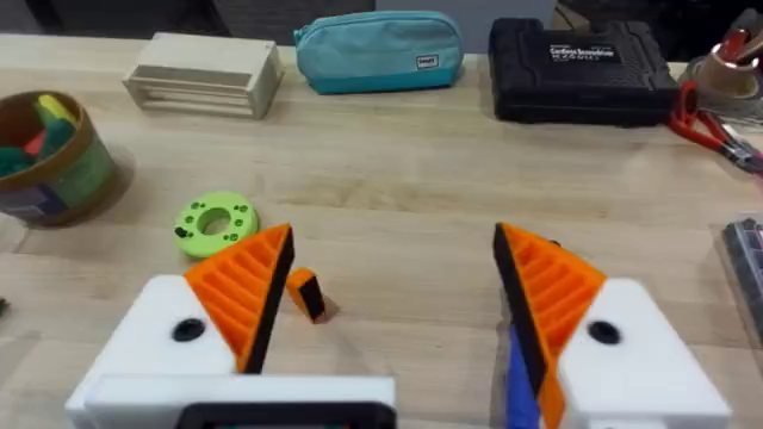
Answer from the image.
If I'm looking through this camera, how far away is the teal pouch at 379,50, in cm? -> Somewhere near 60.3 cm.
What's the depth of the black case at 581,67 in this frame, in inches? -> 22.5 in.
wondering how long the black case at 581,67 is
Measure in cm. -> Looks like 22.8 cm.
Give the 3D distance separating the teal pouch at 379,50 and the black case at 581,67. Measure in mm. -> Around 269 mm.
